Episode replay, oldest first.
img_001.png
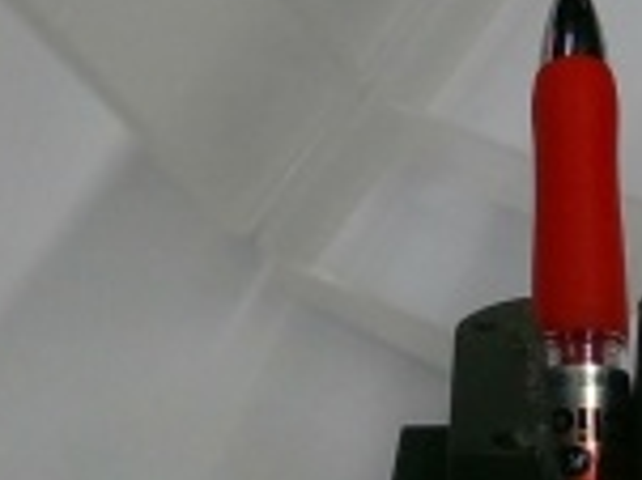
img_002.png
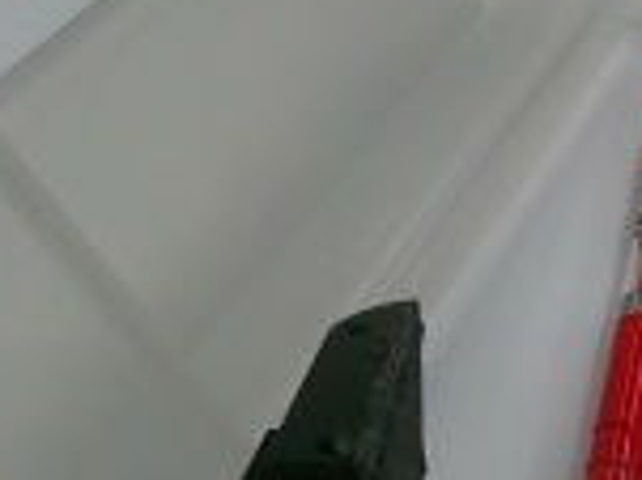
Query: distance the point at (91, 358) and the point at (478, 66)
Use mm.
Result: 115 mm
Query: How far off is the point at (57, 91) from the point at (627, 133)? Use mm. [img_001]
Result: 146 mm
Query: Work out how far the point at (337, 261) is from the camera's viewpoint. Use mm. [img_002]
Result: 185 mm
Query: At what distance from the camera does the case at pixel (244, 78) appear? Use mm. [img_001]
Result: 192 mm
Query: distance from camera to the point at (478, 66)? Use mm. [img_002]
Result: 211 mm
